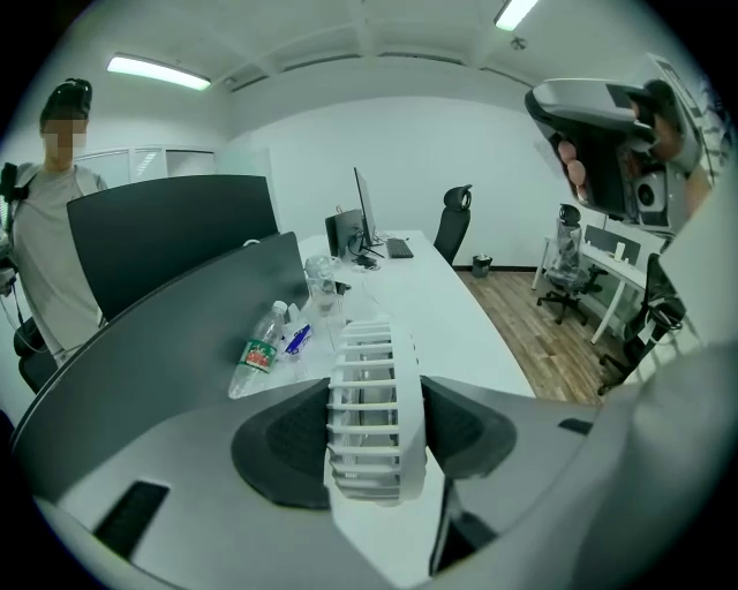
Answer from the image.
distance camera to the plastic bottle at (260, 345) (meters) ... 0.291
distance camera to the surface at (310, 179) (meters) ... 2.121
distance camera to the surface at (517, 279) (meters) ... 2.201
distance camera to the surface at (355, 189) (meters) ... 2.172
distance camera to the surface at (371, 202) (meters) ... 2.243
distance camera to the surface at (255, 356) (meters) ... 0.273
